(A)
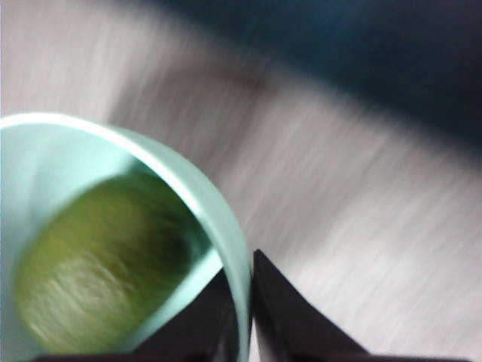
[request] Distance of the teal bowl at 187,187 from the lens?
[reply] Looks like 9.2 cm.
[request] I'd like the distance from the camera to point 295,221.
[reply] Point 295,221 sits about 15.7 cm away.
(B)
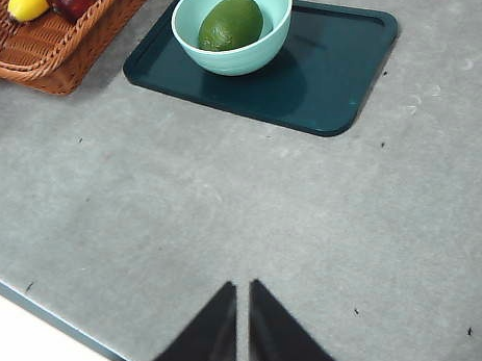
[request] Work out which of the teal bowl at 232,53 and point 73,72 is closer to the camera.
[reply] Pretty sure it's the teal bowl at 232,53.
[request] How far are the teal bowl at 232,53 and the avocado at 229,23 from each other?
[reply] Estimated: 4.1 cm.
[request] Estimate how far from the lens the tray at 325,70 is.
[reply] I'd say 46.7 cm.
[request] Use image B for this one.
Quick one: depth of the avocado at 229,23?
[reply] About 44.6 cm from the camera.
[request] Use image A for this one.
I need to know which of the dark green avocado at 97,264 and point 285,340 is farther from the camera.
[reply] It would be the dark green avocado at 97,264.
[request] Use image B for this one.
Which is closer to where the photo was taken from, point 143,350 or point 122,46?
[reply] Pretty sure it's point 143,350.
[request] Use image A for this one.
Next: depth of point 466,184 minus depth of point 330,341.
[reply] 6.9 cm behind.
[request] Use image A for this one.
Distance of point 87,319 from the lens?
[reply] Estimated at 11.6 cm.
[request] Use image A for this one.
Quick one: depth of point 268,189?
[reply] That's 15.7 cm.
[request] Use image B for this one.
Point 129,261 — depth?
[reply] I'd estimate 39.8 cm.
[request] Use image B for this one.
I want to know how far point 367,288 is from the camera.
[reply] Estimated at 34.5 cm.
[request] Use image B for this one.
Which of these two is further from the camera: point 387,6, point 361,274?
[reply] Point 387,6.
